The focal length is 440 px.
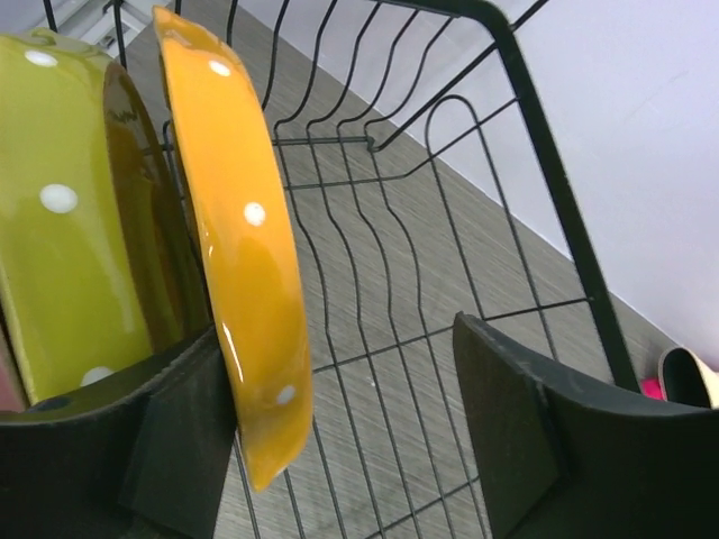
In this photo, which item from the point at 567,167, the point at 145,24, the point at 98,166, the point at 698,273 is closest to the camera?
the point at 98,166

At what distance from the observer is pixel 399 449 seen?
336mm

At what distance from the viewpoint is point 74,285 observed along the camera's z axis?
0.102 metres

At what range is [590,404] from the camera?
0.236 ft

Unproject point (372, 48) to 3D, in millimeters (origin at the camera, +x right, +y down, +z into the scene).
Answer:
(9, -181, 356)

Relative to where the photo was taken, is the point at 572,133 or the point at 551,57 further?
the point at 572,133

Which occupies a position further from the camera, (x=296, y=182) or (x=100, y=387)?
(x=296, y=182)

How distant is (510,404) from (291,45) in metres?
0.372

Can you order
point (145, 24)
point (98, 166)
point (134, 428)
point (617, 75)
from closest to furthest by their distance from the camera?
point (134, 428), point (98, 166), point (617, 75), point (145, 24)

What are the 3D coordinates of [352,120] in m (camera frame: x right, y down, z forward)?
(-0.007, -0.123, 0.358)

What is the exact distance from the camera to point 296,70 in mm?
374

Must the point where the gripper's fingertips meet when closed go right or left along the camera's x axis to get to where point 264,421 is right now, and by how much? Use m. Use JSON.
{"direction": "left", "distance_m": 0.022}

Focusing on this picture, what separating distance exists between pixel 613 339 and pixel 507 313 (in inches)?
6.56

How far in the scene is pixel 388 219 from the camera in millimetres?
383

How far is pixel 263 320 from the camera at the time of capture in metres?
0.107

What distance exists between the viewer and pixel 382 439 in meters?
0.331

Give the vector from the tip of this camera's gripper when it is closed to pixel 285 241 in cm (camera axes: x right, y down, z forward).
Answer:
(-1.5, -2.6, -4.1)

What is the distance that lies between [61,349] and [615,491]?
11.1cm

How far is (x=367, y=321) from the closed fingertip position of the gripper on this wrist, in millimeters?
202

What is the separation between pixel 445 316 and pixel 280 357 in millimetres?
292

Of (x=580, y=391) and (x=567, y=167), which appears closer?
(x=580, y=391)

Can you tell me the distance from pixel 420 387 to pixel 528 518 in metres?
0.275

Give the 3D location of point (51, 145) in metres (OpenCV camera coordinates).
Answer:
(-0.075, -0.031, 0.106)

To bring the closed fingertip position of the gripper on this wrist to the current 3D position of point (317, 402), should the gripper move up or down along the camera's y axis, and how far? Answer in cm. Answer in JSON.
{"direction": "down", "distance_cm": 7.5}

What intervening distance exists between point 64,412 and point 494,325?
38.3 cm

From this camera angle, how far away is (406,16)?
32.2 centimetres

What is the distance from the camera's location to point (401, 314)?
366 millimetres
